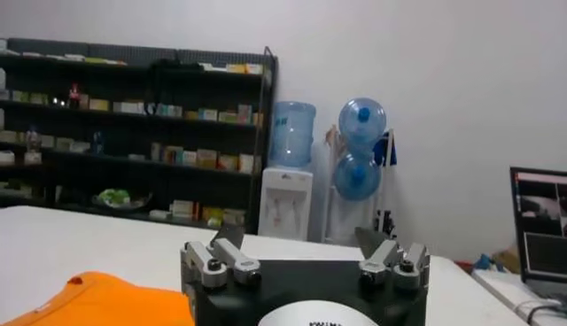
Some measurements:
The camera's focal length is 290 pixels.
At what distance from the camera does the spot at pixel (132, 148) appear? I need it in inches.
87.2

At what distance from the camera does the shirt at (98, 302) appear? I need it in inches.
14.9

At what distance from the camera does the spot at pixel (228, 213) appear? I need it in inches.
79.0

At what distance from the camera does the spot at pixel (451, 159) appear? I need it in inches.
76.2

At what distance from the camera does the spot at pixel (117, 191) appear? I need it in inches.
78.3

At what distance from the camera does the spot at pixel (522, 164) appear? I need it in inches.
74.1

